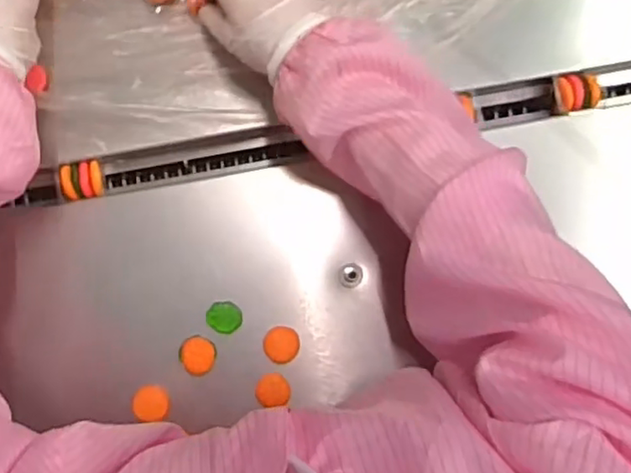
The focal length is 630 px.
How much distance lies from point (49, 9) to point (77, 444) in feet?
1.213

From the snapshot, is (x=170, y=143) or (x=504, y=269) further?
(x=170, y=143)

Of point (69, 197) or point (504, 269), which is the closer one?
point (504, 269)

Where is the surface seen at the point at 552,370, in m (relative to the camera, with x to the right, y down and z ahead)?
(0.113, 0.065, 0.317)

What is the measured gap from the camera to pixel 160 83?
505mm

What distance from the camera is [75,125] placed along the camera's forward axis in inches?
19.19

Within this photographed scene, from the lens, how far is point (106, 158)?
0.519 meters

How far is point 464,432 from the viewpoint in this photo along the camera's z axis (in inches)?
11.90

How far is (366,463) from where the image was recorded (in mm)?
311

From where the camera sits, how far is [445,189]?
1.295 feet

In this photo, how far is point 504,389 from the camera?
32.0cm

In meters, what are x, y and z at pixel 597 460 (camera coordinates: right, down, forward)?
(0.115, 0.093, 0.274)

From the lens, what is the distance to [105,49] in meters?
0.500

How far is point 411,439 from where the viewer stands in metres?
0.307

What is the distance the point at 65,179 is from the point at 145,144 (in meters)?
0.072

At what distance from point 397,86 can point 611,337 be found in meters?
0.220

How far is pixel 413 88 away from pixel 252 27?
12.2 centimetres

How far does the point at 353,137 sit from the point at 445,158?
6.2 centimetres

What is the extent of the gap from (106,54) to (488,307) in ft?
1.159

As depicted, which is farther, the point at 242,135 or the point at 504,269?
the point at 242,135

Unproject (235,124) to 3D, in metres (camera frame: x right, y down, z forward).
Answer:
(-0.068, -0.092, 0.516)
